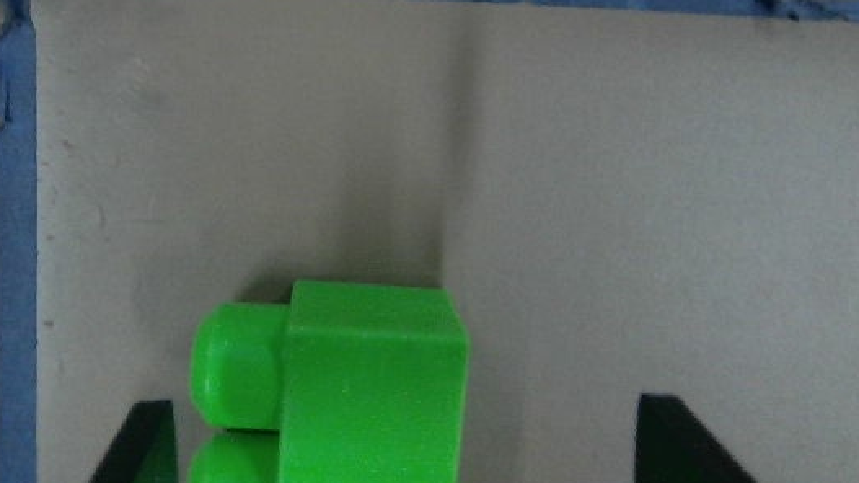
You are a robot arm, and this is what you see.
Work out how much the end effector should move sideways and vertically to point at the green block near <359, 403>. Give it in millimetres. left 9; up 5
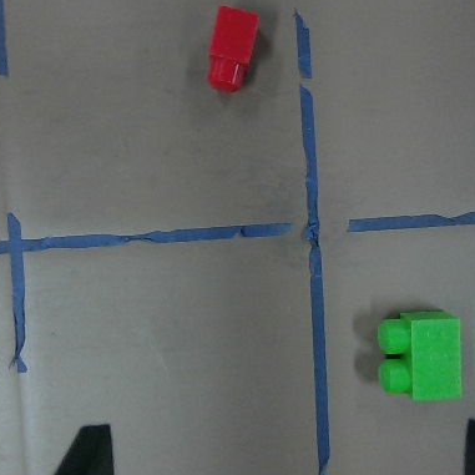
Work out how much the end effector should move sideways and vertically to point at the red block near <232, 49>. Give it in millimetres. left 21; up 158
